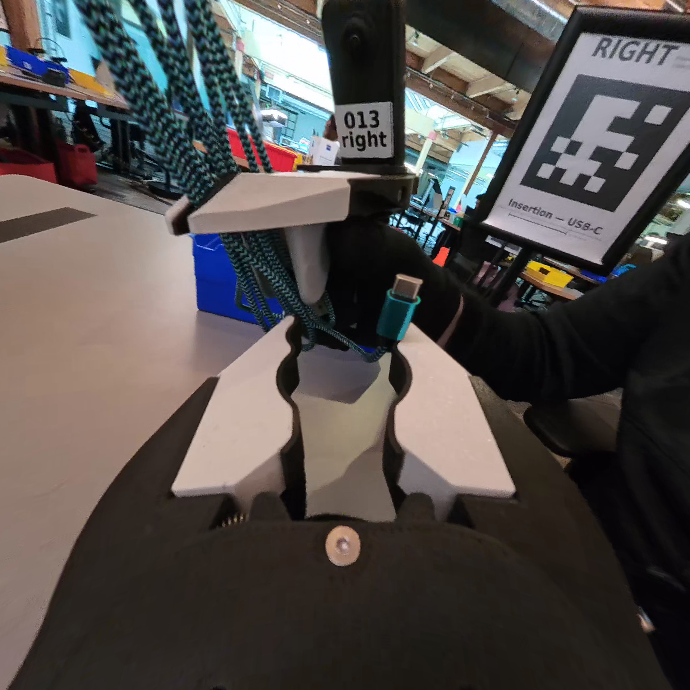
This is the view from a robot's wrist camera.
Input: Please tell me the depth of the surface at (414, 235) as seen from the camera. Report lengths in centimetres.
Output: 493.7 cm
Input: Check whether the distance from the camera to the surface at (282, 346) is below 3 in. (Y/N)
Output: N
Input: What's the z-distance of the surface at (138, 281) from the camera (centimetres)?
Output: 40.9 cm
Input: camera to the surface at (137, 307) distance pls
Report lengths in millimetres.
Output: 361 mm
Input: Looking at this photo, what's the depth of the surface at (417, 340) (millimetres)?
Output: 110 mm
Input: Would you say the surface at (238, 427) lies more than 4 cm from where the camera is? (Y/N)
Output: Y
